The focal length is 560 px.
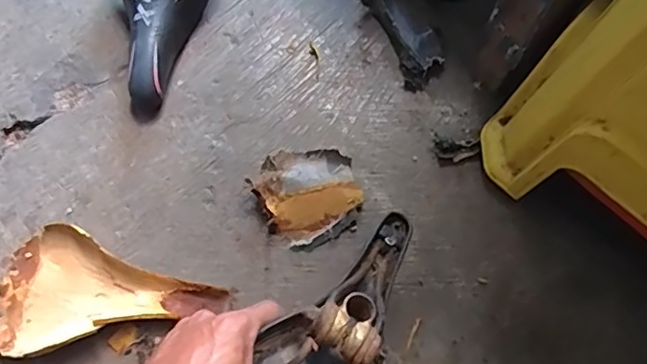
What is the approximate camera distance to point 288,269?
593 millimetres

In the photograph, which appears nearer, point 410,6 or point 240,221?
point 240,221

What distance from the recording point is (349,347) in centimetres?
40.4

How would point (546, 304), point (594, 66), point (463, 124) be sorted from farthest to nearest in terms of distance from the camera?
point (463, 124) > point (546, 304) > point (594, 66)

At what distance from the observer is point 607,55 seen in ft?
1.433

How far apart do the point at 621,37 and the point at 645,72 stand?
0.099ft

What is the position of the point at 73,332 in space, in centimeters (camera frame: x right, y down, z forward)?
(-24.6, 14.8, 53.8)

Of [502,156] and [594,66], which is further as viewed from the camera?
[502,156]

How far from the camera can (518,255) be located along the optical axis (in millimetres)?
600

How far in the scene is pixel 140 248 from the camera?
59.8 cm

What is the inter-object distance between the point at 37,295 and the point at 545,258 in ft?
1.746

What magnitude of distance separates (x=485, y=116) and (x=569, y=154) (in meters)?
0.169

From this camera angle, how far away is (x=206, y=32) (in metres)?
0.697

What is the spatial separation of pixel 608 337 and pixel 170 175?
0.495m

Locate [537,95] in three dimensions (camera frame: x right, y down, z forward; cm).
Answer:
(20.7, -8.4, 55.2)

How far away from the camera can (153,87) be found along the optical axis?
25.20 inches

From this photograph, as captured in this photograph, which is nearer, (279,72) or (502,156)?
(502,156)

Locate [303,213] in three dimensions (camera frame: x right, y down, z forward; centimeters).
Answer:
(-2.2, 3.5, 60.9)

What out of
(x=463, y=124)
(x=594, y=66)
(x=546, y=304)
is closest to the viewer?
(x=594, y=66)

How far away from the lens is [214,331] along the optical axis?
0.399m

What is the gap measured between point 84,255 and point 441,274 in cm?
37.7

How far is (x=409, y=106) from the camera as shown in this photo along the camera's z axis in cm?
66.9

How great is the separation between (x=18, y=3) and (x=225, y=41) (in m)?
0.275
